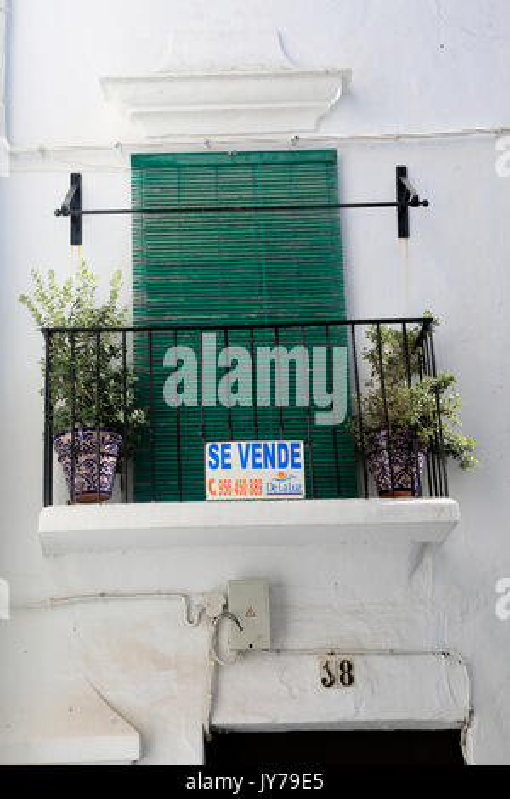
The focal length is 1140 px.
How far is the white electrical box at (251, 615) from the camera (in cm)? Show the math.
Opposite edges: (247, 578), (251, 650)
True size ≈ 35.4 cm
Apparent size = √((251 − 247)² + (650 − 578)²) = 72 px
Distance from the camera = focal length × true size ÷ apparent size = 1140 × 35.4 ÷ 72 = 560.5 cm
